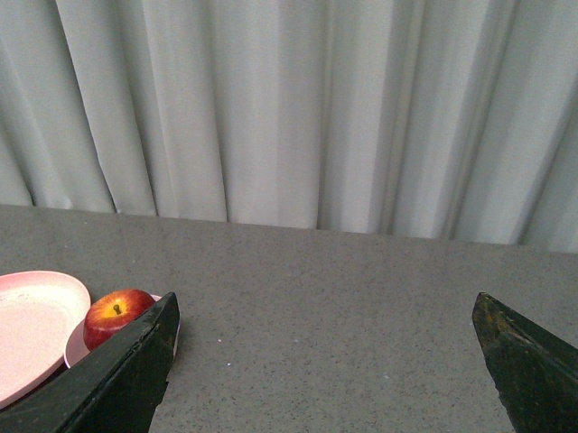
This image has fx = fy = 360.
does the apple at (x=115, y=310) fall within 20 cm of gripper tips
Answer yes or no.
no
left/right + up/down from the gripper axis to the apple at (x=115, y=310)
19.4 cm left / 20.3 cm down
